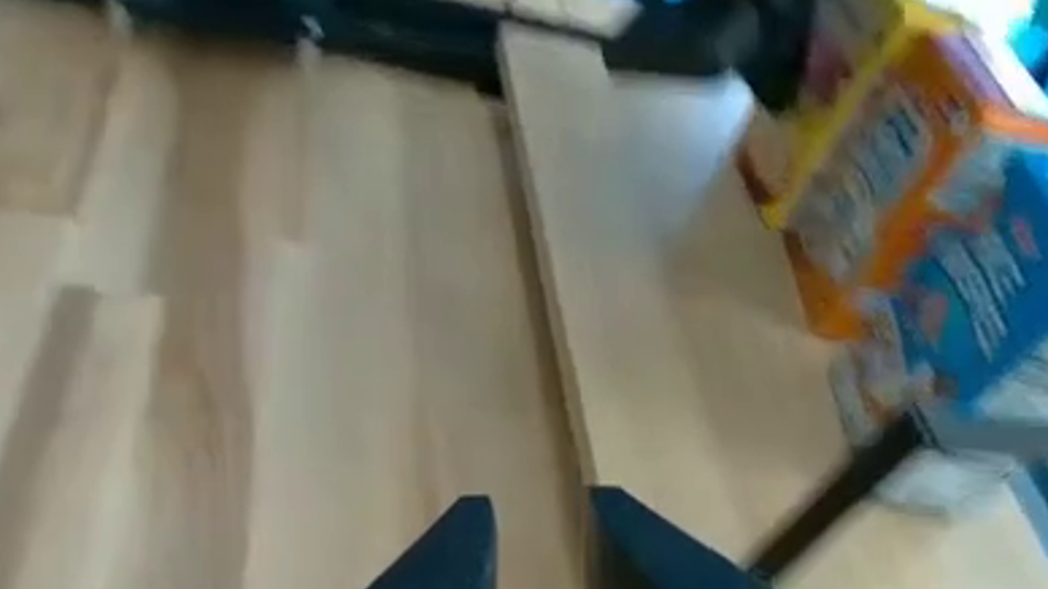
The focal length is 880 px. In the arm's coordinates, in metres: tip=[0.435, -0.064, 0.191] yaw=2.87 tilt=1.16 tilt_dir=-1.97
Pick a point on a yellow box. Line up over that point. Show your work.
Yellow box: pixel (868, 14)
Going straight down, the gripper lands: below the picture
Gap right in the picture ~ 0.181 m
Gap up in the picture ~ 0.321 m
Picture right, in the arm's axes = (cos(yaw), sin(yaw)) = (cos(2.87), sin(2.87)) = (-0.963, 0.268)
Picture up, in the arm's axes = (-sin(yaw), cos(yaw)) = (-0.268, -0.963)
Move = gap right * picture right + gap up * picture up = 0.181 * (-0.963, 0.268) + 0.321 * (-0.268, -0.963) = (-0.260, -0.261) m
Target = tip + move = (0.435, -0.064) + (-0.260, -0.261) = (0.175, -0.325) m
Length of the move = sqrt((-0.260)**2 + (-0.261)**2) = 0.368 m
Lined up to begin with (within 0.02 m)? 0.368 >= 0.02, so no
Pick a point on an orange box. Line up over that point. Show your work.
Orange box: pixel (957, 112)
Going straight down, the gripper lands: below the picture
Gap right in the picture ~ 0.193 m
Gap up in the picture ~ 0.244 m
Picture right, in the arm's axes = (cos(yaw), sin(yaw)) = (cos(2.87), sin(2.87)) = (-0.963, 0.268)
Picture up, in the arm's axes = (-sin(yaw), cos(yaw)) = (-0.268, -0.963)
Move = gap right * picture right + gap up * picture up = 0.193 * (-0.963, 0.268) + 0.244 * (-0.268, -0.963) = (-0.251, -0.183) m
Target = tip + move = (0.435, -0.064) + (-0.251, -0.183) = (0.184, -0.247) m
Length of the move = sqrt((-0.251)**2 + (-0.183)**2) = 0.311 m
Lined up to begin with (within 0.02 m)? 0.311 >= 0.02, so no
